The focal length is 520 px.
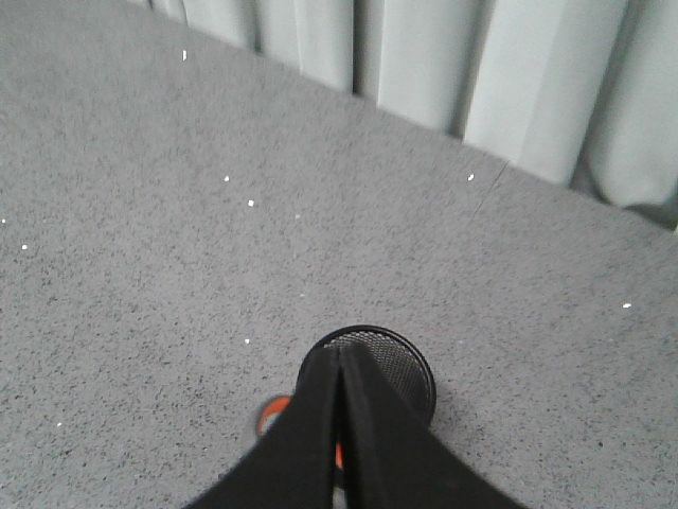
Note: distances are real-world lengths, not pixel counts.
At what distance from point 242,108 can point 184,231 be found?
0.198 metres

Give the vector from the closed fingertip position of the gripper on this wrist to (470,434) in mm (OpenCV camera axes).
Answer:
(99, 117, 291)

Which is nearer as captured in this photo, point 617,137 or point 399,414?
point 399,414

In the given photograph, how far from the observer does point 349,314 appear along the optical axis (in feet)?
1.543

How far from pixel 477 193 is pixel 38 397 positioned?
1.482 feet

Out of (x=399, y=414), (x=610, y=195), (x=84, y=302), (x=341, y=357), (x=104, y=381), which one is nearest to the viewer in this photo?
(x=399, y=414)

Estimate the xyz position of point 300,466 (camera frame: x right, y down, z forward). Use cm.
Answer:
(-0.6, 2.9, 6.9)

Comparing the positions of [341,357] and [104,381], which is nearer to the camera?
[341,357]

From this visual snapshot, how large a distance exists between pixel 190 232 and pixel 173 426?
0.636 ft

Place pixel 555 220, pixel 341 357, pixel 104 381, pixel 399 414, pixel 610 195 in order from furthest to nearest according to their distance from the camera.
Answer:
1. pixel 610 195
2. pixel 555 220
3. pixel 104 381
4. pixel 341 357
5. pixel 399 414

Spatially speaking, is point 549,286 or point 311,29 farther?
point 311,29

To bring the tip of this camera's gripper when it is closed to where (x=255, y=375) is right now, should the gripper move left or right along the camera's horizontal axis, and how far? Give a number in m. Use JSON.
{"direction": "left", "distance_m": 0.073}

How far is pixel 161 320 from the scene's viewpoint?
18.13 inches

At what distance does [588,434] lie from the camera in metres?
0.411

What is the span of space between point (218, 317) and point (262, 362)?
0.196 feet

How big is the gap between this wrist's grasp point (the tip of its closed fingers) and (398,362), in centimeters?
23.3

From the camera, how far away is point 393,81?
0.613 metres

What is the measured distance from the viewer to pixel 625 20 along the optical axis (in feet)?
1.555

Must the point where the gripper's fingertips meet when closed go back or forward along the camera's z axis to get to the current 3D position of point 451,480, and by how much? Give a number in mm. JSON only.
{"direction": "back", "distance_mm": 53}

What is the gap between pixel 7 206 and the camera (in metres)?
0.536

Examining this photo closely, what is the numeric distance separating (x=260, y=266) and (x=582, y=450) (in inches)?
12.31

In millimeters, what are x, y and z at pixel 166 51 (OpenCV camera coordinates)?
(-239, -260, 708)

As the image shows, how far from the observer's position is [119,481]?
37.9 cm

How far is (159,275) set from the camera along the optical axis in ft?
1.607

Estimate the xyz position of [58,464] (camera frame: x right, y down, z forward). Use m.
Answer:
(-0.209, 0.163, 0.385)

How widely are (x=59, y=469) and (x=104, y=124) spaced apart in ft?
1.290

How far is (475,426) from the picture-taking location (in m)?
0.412
